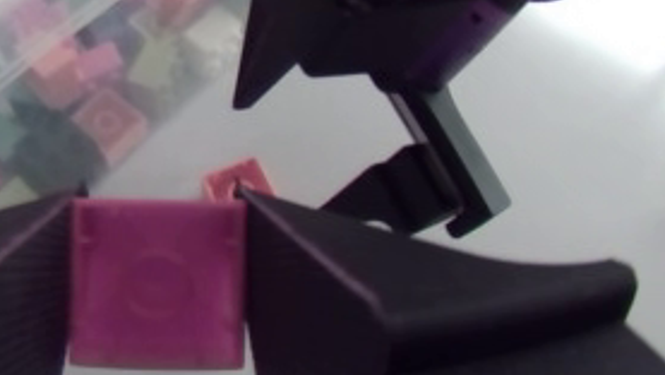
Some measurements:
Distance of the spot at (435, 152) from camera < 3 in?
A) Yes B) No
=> B
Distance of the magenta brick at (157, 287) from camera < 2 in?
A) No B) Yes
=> A
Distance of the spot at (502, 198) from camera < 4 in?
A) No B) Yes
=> A
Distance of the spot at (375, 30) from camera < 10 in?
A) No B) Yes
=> B
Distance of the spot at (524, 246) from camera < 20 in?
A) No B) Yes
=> B
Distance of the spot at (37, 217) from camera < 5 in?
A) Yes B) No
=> A
